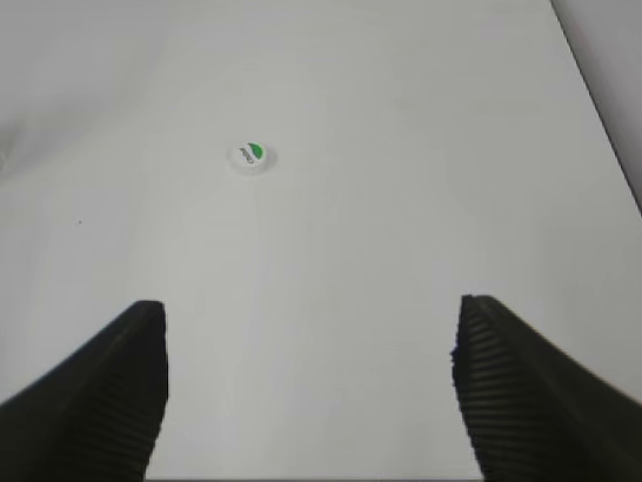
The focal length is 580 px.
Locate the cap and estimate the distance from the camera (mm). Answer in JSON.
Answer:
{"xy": [251, 156], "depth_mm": 494}

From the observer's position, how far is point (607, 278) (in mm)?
457

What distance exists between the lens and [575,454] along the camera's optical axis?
0.240 feet

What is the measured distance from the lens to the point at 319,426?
0.379 metres

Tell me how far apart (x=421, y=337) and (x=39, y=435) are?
364 mm

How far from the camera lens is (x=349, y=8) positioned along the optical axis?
63.1 centimetres

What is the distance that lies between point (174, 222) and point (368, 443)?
22.4cm

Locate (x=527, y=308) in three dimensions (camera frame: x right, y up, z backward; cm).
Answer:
(15.5, -5.1, -43.7)

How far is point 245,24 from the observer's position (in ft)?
1.989

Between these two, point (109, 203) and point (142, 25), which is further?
point (142, 25)

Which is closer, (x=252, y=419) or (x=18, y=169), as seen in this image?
(x=252, y=419)

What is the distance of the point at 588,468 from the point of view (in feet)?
0.230

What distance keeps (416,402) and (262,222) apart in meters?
0.182

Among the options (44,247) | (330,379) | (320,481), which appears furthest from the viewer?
(44,247)

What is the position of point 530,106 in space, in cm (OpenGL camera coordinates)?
(20.4, 13.1, -56.0)

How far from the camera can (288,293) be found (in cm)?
43.2

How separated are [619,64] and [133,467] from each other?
60.4 cm

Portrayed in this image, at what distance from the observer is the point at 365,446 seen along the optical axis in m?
0.375
